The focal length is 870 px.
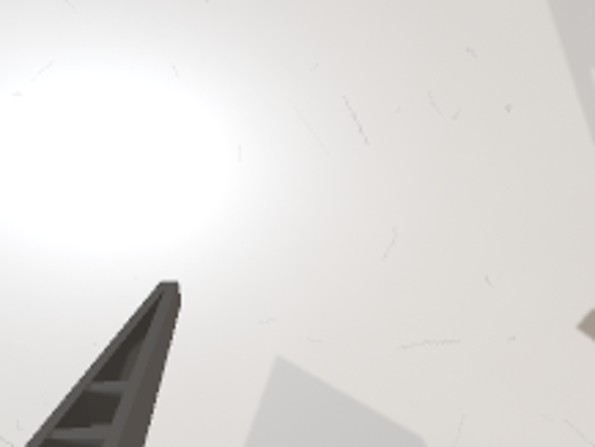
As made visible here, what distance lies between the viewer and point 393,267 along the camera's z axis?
205 mm

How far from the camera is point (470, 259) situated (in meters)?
0.195

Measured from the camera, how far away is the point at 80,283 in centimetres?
25.6

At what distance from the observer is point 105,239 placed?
252 mm

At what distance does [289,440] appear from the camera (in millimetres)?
219
